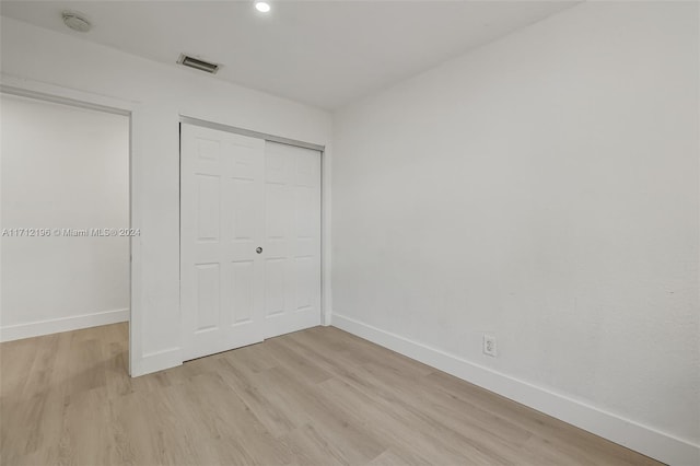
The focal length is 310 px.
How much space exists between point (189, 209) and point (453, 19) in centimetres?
260

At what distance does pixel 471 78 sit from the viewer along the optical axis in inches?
98.0

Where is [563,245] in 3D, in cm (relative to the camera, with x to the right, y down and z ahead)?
(138, 8, 201)

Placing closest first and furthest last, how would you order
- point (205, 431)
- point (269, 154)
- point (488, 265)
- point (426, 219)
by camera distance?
point (205, 431)
point (488, 265)
point (426, 219)
point (269, 154)

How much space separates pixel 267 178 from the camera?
3424 millimetres

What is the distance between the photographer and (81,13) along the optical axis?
206 centimetres

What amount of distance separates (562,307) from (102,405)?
316 cm

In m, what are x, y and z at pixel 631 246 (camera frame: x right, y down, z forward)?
(1.60, 0.08, 1.77)

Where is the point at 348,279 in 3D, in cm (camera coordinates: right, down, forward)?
(-2, 55, 368)

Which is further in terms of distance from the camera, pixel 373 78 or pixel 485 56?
pixel 373 78

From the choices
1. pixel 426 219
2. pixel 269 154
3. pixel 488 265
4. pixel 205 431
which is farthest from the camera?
pixel 269 154

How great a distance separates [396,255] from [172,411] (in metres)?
2.17

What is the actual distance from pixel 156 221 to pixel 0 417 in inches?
60.8

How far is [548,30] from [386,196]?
1769 millimetres

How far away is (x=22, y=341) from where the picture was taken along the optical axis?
333 centimetres

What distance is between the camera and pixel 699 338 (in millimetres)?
1573

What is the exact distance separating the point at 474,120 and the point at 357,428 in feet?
7.76

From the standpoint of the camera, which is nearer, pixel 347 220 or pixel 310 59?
pixel 310 59

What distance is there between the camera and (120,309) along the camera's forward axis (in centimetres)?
406

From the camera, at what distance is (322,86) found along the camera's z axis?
3168 mm

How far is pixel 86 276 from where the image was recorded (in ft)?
12.7

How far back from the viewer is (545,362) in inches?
82.5

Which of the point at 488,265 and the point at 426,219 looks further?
the point at 426,219
